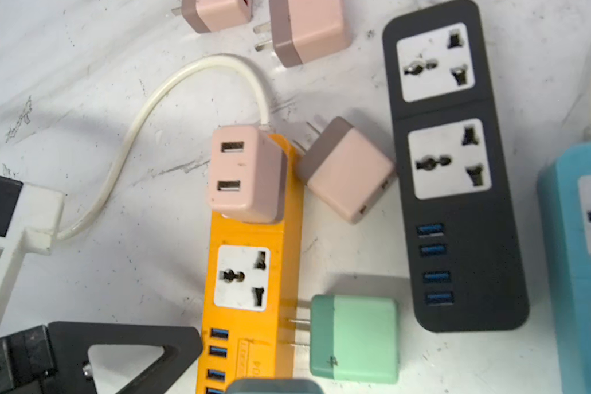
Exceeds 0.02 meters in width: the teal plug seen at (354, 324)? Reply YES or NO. YES
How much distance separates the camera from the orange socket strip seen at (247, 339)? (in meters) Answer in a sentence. From the lens, the orange socket strip seen at (247, 339) is about 0.220 meters away.
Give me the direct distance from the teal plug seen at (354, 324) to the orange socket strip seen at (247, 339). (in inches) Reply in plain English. Straight-line distance, the teal plug seen at (354, 324) to the orange socket strip seen at (247, 339): 2.4 inches.
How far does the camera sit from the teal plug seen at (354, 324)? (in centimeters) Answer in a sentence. Seen from the camera, the teal plug seen at (354, 324) lies at a depth of 20.2 centimeters.
